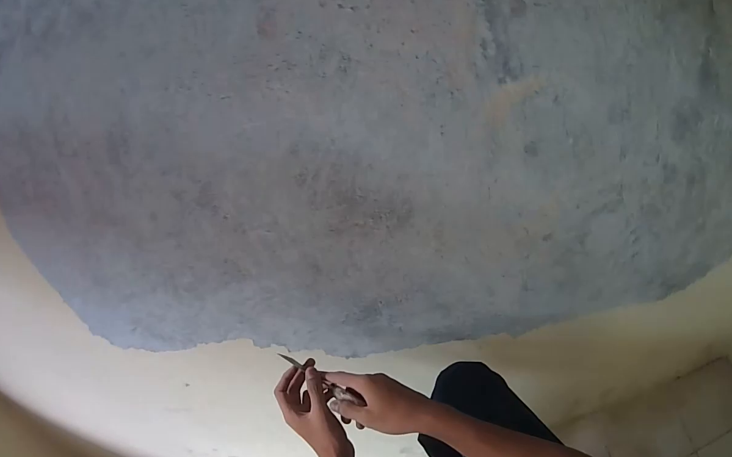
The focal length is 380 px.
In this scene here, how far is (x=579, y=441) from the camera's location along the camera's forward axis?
0.884m

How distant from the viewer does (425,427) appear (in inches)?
15.67

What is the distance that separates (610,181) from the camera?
478 millimetres

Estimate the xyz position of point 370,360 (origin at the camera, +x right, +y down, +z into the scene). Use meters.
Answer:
(0.007, 0.243, 0.666)

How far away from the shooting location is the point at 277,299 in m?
0.577

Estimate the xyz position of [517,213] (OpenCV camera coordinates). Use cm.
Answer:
(21.3, -2.5, 50.6)

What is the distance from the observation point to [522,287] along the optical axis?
23.22 inches

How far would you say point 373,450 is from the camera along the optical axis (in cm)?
100.7

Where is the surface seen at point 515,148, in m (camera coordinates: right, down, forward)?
(0.188, -0.107, 0.448)

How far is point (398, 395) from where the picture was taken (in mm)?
429

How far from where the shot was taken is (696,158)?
0.443 meters

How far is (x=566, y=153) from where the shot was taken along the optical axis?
45.1 cm

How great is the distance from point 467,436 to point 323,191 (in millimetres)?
348
